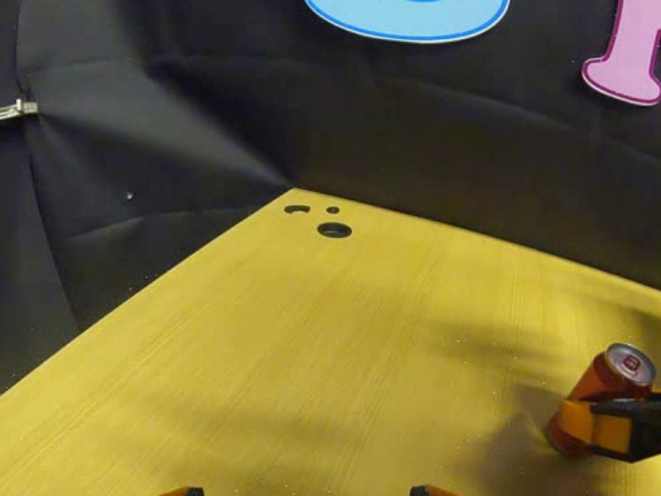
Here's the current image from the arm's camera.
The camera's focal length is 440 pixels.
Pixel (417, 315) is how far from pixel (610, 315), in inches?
12.4 in

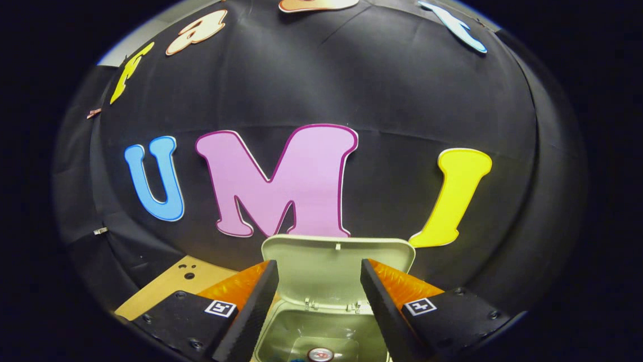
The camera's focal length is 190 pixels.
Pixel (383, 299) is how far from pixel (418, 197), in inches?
11.9 in

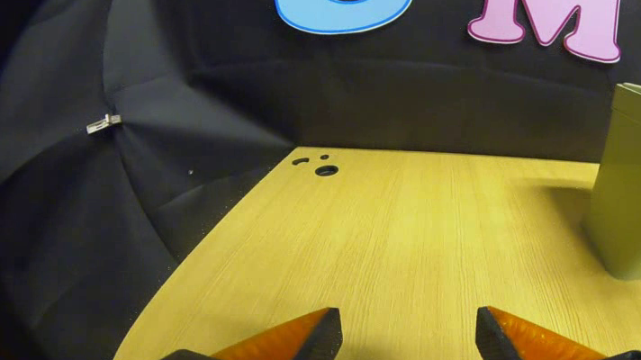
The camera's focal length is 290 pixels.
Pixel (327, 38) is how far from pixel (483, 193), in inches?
19.3 in

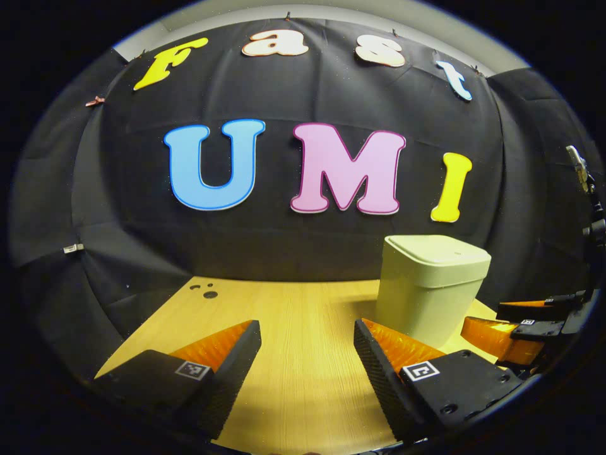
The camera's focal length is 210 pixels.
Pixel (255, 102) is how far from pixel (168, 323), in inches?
31.6 in

